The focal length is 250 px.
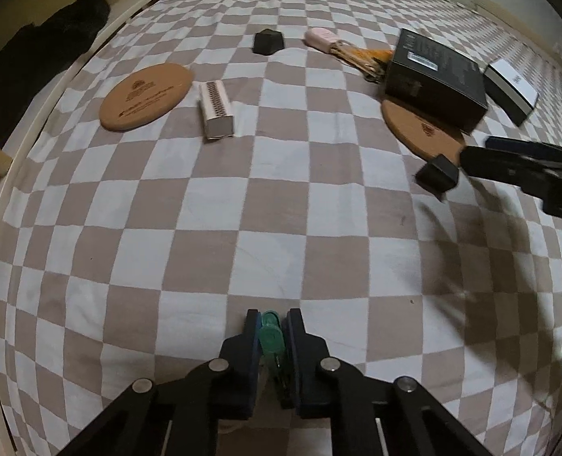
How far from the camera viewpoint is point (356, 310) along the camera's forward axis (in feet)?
0.427

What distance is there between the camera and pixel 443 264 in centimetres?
14.4

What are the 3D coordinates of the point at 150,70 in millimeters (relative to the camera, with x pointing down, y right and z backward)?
(-170, -132, -196)

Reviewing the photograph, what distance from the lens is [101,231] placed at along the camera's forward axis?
0.139 metres

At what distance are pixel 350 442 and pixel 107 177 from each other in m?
0.209

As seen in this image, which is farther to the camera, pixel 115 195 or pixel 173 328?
pixel 115 195

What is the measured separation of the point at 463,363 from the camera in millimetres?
116

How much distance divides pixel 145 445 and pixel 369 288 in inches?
5.20

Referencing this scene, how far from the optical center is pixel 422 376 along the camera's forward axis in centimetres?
11.3

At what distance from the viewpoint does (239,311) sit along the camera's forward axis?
4.98 inches

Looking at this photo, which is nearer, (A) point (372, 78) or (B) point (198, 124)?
(B) point (198, 124)

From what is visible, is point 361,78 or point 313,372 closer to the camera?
point 313,372

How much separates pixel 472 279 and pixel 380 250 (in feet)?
0.273

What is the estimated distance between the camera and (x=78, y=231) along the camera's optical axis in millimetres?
138

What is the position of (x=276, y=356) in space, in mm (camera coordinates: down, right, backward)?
(60, -2, -106)

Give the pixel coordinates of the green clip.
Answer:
(271, 337)

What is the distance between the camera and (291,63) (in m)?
0.218

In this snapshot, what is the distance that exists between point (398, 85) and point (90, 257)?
11.41 inches
